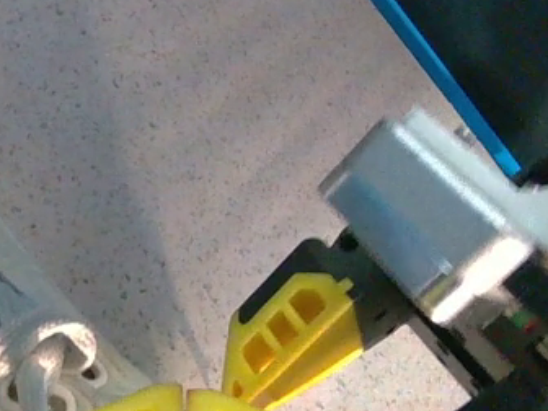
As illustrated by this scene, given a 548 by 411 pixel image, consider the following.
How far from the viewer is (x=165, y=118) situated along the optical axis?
376 mm

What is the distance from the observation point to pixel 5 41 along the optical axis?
314 millimetres

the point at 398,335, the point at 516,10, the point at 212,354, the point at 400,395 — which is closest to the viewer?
the point at 212,354

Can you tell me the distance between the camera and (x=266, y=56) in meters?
0.488

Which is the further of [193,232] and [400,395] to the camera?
[400,395]

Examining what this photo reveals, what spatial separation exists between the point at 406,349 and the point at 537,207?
13.04 inches

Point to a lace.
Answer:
(26, 357)

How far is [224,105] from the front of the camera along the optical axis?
16.63 inches

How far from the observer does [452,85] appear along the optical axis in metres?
0.755

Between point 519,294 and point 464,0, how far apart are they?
0.657 m

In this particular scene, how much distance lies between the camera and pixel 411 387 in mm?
429

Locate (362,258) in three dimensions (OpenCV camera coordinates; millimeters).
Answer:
(27, 16, 204)

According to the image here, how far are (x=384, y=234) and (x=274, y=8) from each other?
0.426 meters

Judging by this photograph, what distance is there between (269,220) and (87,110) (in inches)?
5.28

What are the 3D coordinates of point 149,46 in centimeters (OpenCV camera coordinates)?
(-7.9, -10.1, 39.4)

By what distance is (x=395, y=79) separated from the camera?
2.067 feet

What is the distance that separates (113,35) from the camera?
37.5cm

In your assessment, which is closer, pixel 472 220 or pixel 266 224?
pixel 472 220
